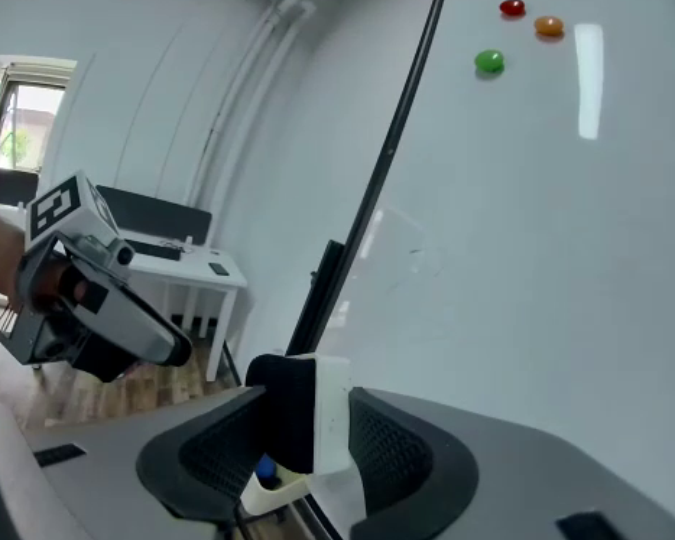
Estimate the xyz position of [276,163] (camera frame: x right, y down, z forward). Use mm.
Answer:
(-390, -712, 1340)

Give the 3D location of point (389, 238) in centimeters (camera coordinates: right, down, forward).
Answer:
(5.1, -3.0, 21.0)

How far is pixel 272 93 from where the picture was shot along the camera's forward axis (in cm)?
137.2

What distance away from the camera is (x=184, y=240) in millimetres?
1275

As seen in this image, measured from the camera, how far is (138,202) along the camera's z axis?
103.8 cm

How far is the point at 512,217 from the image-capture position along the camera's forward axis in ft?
0.438

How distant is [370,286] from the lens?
217 millimetres

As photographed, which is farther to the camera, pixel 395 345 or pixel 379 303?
pixel 379 303

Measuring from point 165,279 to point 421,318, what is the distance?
112.4 centimetres

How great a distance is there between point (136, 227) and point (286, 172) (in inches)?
41.12

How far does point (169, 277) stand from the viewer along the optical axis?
0.869 meters

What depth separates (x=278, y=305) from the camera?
1029mm

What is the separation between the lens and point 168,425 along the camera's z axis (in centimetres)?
4.8

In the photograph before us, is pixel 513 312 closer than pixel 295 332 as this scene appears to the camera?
Yes

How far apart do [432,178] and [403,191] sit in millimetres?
31

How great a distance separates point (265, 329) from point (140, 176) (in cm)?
132.5

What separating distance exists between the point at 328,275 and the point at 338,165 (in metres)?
0.771

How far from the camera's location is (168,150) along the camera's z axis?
111.0 centimetres

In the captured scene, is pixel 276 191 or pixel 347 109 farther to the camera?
pixel 276 191

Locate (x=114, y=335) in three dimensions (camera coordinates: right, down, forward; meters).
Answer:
(-0.139, 0.040, 0.093)

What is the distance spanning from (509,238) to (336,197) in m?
0.782

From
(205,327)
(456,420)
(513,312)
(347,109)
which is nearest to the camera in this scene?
(456,420)

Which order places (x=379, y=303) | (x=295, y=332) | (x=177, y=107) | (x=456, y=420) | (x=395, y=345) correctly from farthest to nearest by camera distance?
(x=177, y=107) > (x=295, y=332) > (x=379, y=303) > (x=395, y=345) > (x=456, y=420)
